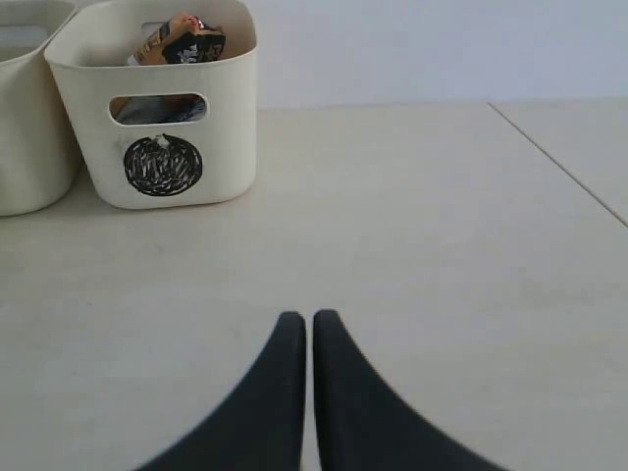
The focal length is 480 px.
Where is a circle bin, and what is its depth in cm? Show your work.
Location: (227, 118)
Edges: (64, 104), (256, 104)
Size in the image = 256 − 64 = 192 px
Real size ≈ 15.9 cm
Depth = focal length × real size ÷ size in the image = 480 × 15.9 ÷ 192 = 39.8 cm
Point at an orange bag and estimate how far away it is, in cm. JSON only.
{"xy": [182, 40], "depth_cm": 45.5}
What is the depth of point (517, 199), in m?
0.49
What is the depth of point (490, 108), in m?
0.68
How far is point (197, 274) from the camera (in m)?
0.40
